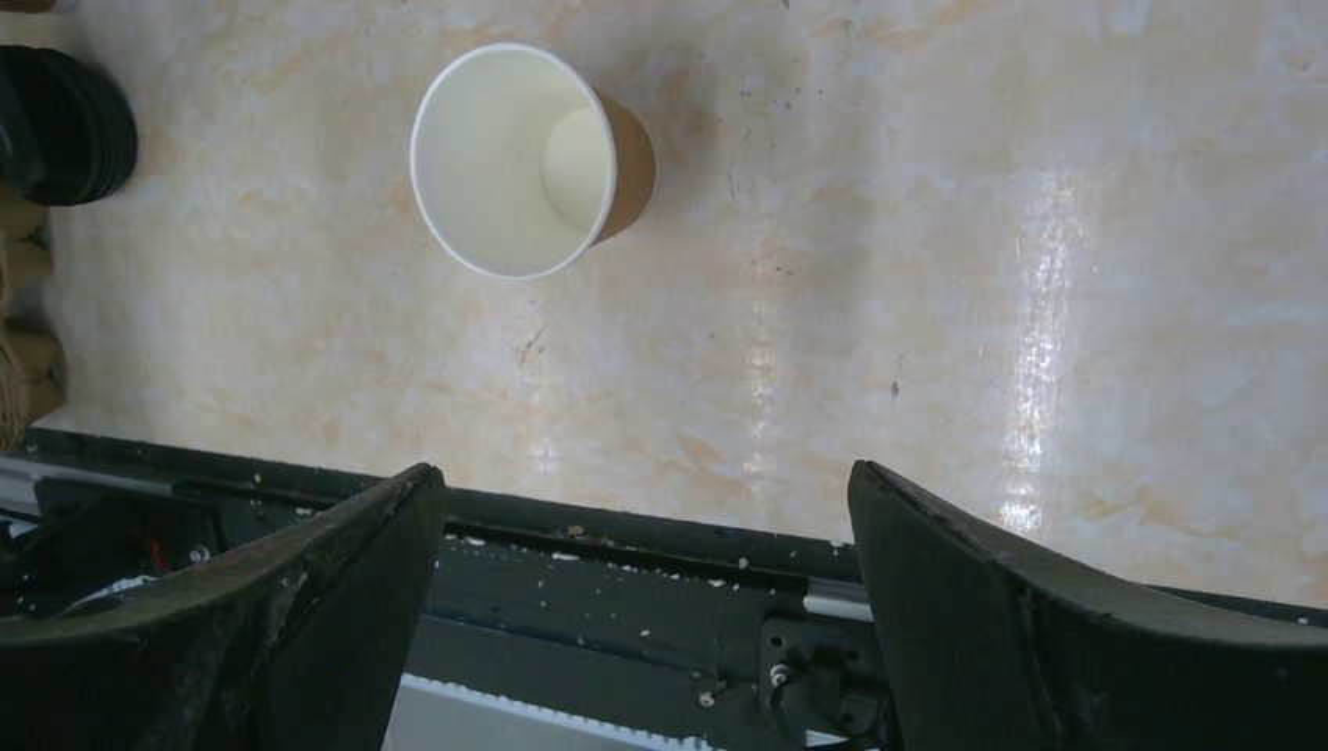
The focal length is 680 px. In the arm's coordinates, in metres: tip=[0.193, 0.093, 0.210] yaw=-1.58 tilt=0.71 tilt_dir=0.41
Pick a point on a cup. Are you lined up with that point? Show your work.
Cup: at (533, 152)
Going straight down, the gripper lands at: (785, 333)
Offset right in the picture ≈ -0.128 m
Offset up in the picture ≈ 0.087 m
Picture right, in the arm's axes = (cos(yaw), sin(yaw)) = (cos(-1.58), sin(-1.58)) = (-0.009, -1.000)
Picture up, in the arm's axes = (-sin(yaw), cos(yaw)) = (1.000, -0.009)
Move = offset right × picture right + offset up × picture up = -0.128 × (-0.009, -1.000) + 0.087 × (1.000, -0.009) = (0.088, 0.127) m
Goal = tip + move = (0.193, 0.093) + (0.088, 0.127) = (0.281, 0.220) m
Length of the move = √(0.088² + 0.127²) = 0.155 m
Lined up (within 0.02 m)? 0.155 ≥ 0.02, so no
